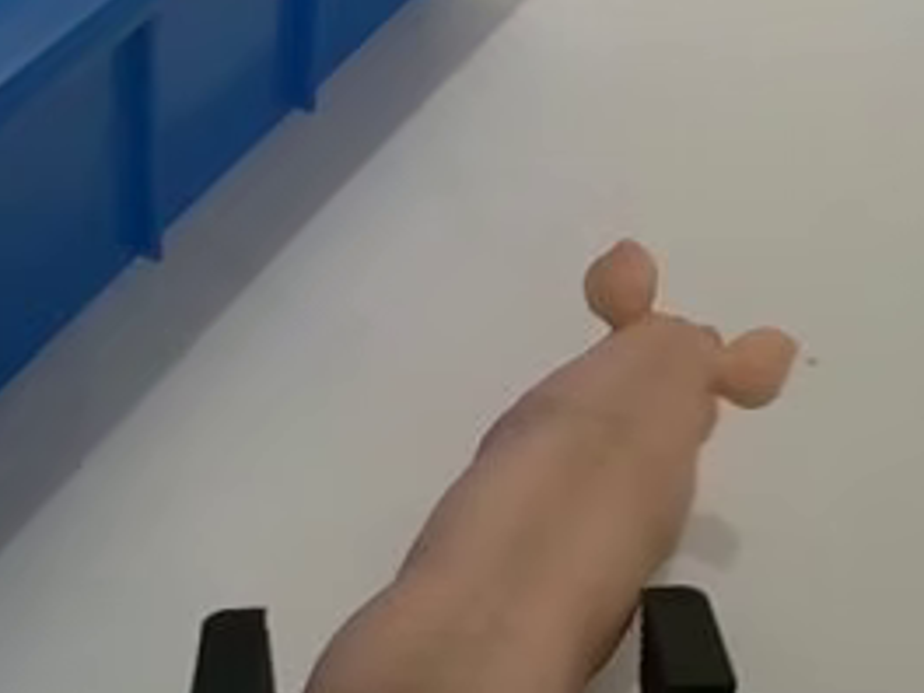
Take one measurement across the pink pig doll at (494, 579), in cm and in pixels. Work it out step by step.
True size ≈ 2.6 cm
Opposite edges: (422, 535), (613, 651)
Size in pixels = √((613 - 422)² + (651 - 535)²) = 223 px
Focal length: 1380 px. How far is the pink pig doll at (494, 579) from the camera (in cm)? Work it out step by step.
Depth = focal length × true size / size in pixels = 1380 × 2.6 / 223 = 16.1 cm
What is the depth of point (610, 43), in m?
0.290
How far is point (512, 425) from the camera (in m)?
0.176
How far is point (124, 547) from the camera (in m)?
0.200
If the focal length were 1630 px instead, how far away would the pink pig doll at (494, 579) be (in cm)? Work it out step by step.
Depth = focal length × true size / size in pixels = 1630 × 2.6 / 223 = 19.0 cm
